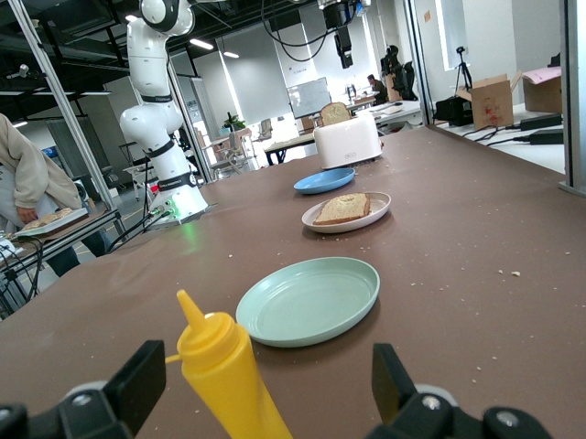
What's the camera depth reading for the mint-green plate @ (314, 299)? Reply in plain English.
Estimated at 499mm.
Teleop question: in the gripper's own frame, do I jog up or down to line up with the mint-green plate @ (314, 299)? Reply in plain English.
The gripper should go down.
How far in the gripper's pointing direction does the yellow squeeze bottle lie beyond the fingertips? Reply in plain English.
Approx. 46mm.
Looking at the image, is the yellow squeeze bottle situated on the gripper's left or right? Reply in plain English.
For the yellow squeeze bottle, it's left.
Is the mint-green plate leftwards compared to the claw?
No
